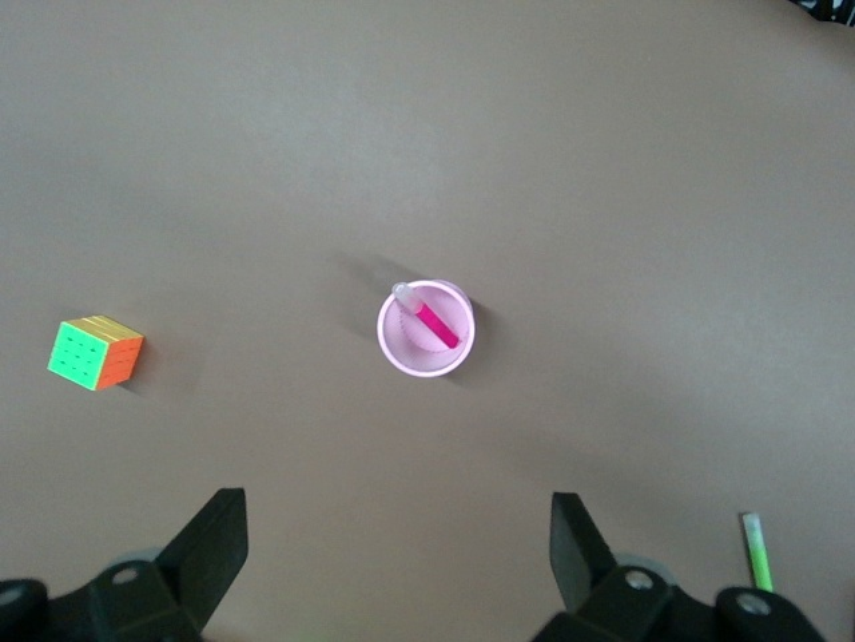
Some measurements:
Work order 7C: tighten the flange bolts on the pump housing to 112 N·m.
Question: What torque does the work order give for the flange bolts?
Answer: The work order calls for the flange bolts to be tightened to 112 N·m.

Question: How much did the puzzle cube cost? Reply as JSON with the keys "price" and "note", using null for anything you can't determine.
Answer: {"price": null, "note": "The cube's price can't be told from the photo."}

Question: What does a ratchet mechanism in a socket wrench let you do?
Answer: It lets you turn a fastener in one direction while swinging the handle back freely, without lifting the tool off.

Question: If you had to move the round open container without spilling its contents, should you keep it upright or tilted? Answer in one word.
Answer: Upright

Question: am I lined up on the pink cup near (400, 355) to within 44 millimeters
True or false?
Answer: True.

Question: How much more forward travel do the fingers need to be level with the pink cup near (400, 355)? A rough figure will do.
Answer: 347 millimeters.

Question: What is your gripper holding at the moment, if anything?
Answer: Nothing; it's empty.

